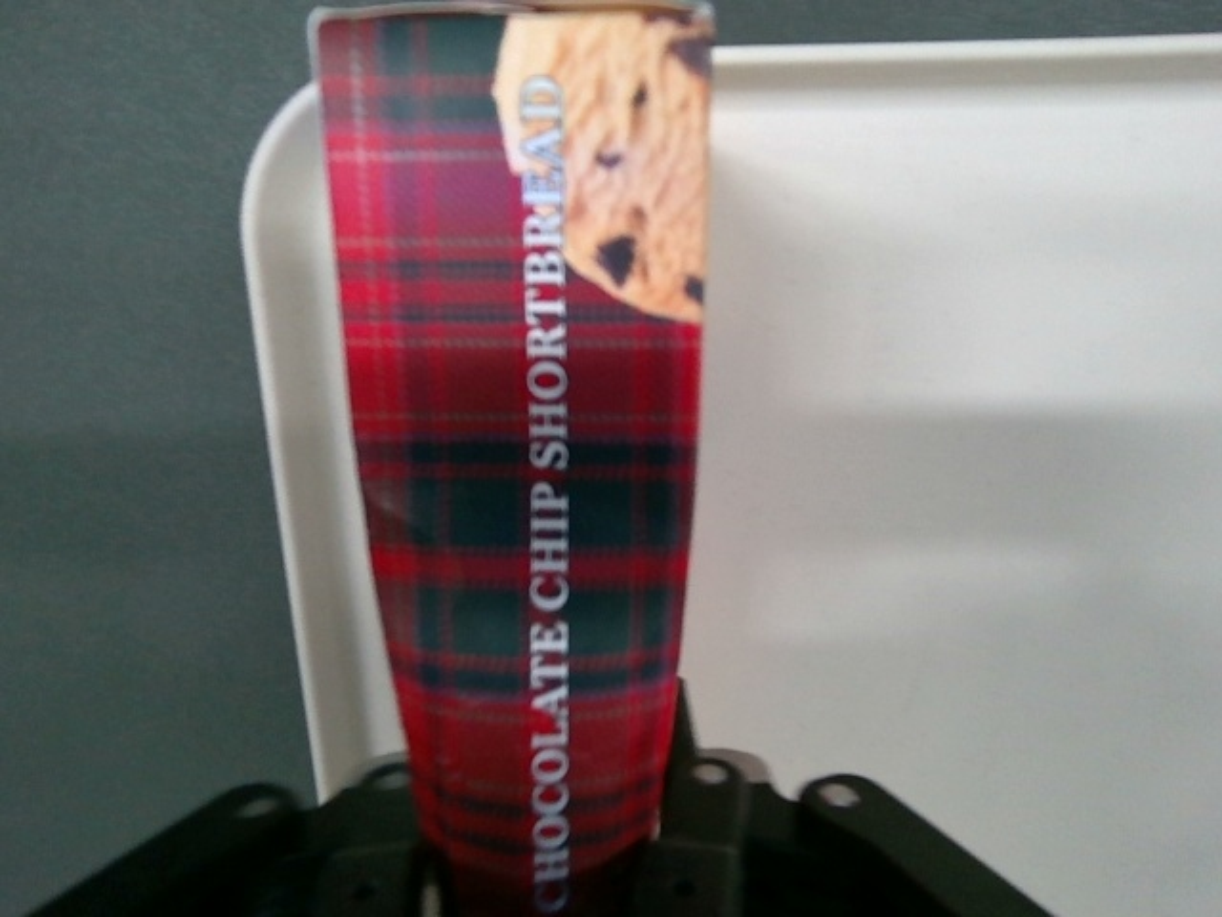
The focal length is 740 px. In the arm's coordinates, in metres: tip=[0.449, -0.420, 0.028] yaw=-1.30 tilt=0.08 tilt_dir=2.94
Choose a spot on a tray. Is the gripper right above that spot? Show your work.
Tray: at (957, 600)
Spot straight below the gripper: (569, 662)
Offset right in the image ≈ 0.092 m
Offset up in the image ≈ 0.018 m
Image right, in the arm's axes = (cos(yaw), sin(yaw)) = (cos(-1.30), sin(-1.30)) = (0.267, -0.964)
Image up, in the arm's axes = (-sin(yaw), cos(yaw)) = (0.964, 0.267)
Move = offset right · image right + offset up · image up = 0.092 · (0.267, -0.964) + 0.018 · (0.964, 0.267) = (0.042, -0.084) m
New position = tip + move = (0.449, -0.420) + (0.042, -0.084) = (0.491, -0.504) m
Length of the move = √(0.042² + (-0.084)²) = 0.094 m
Lined up (within 0.02 m)? 0.094 ≥ 0.02, so no
